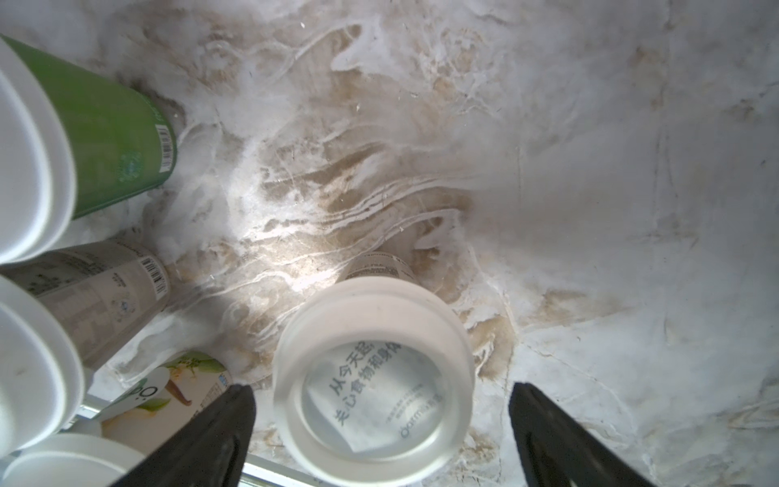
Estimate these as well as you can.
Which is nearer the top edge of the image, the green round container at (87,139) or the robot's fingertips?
The green round container at (87,139).

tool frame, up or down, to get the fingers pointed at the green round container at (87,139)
Up.

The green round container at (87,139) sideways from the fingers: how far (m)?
Left 0.100 m.

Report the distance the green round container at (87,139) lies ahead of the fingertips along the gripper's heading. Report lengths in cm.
3.2 cm.

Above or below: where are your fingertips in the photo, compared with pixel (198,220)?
Below.

